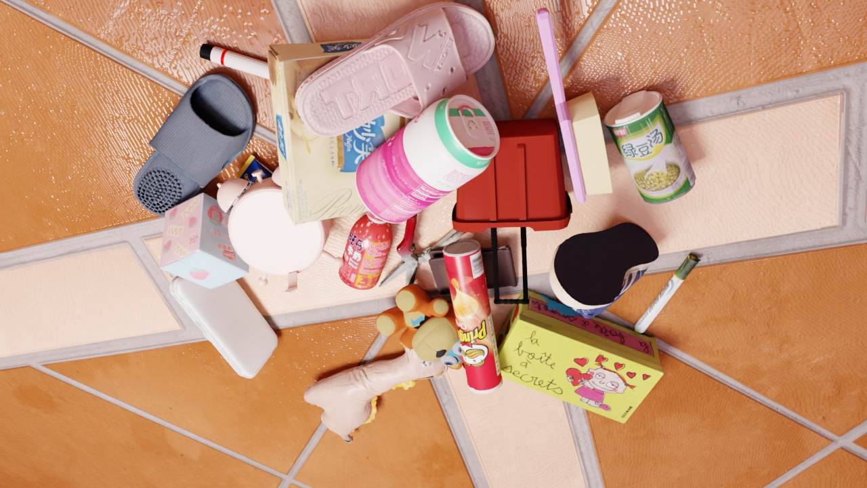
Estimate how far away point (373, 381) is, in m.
1.012
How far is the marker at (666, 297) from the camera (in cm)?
87.0
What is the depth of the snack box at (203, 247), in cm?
87.6
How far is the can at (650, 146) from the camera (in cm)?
73.0
